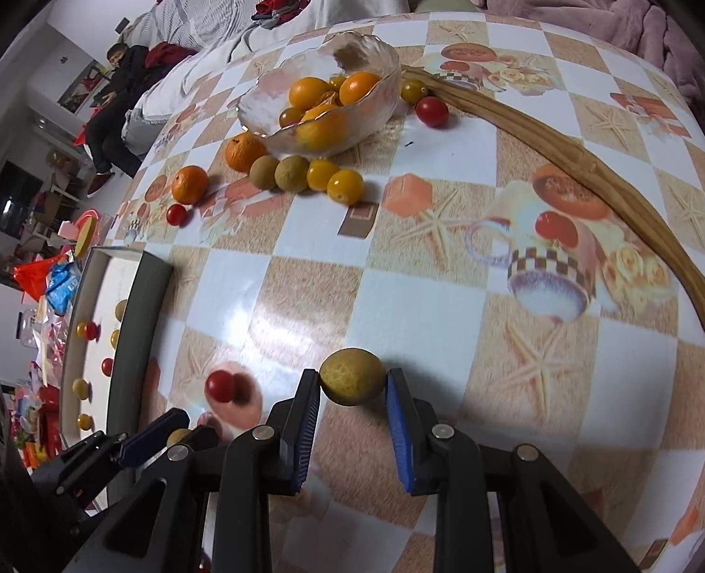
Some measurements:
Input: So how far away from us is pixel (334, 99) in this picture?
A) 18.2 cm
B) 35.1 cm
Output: A) 18.2 cm
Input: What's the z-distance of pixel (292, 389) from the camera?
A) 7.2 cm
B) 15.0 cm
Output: B) 15.0 cm
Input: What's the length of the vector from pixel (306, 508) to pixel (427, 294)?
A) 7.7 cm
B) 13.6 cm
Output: B) 13.6 cm
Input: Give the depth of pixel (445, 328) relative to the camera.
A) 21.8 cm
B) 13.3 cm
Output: B) 13.3 cm
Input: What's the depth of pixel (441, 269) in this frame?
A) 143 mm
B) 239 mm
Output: A) 143 mm
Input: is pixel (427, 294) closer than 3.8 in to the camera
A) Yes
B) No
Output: B) No
